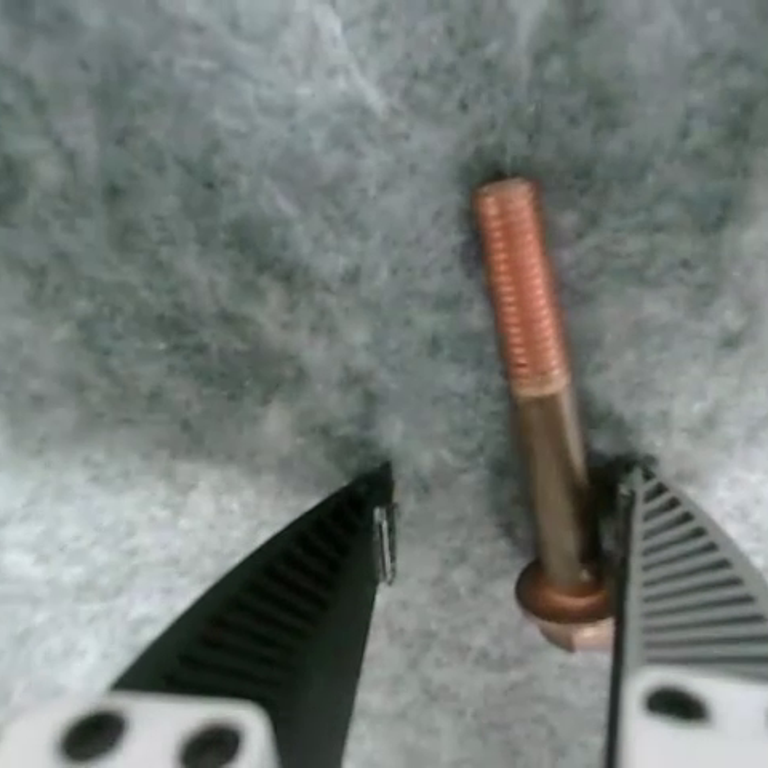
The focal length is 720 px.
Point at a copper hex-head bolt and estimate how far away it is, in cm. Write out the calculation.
Pixel: (560, 591)
Endpoints: (494, 183), (572, 648)
Apparent span = sqrt((572 - 494)^2 + (648 - 183)^2) = 471 px
Real span: about 6.9 cm
Depth = focal length * real span / apparent span = 720 * 6.9 / 471 = 10.5 cm
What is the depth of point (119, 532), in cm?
12.1
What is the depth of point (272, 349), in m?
0.11
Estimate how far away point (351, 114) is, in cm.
9.3
